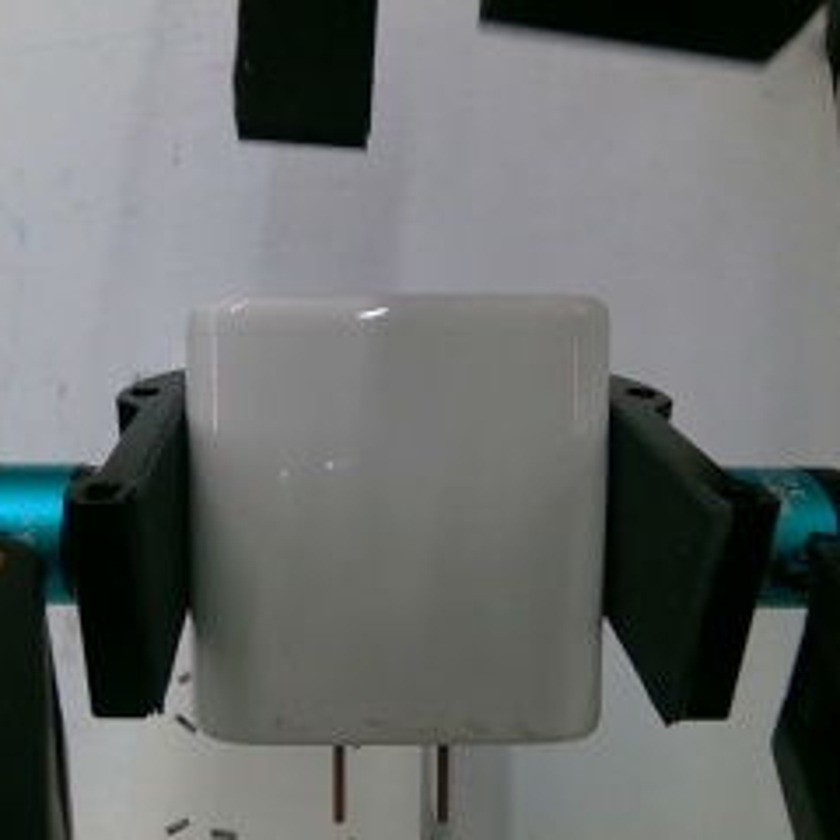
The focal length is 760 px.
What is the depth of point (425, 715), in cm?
8.1
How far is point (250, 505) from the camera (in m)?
0.077
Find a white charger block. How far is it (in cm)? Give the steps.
Pixel: (397, 414)
Endpoints: (397, 299), (397, 743)
Size in the image = 743 − 299 = 444 px
Real size ≈ 4.7 cm
Depth = focal length × real size ÷ size in the image = 760 × 4.7 ÷ 444 = 8.0 cm
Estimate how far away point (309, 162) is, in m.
0.291
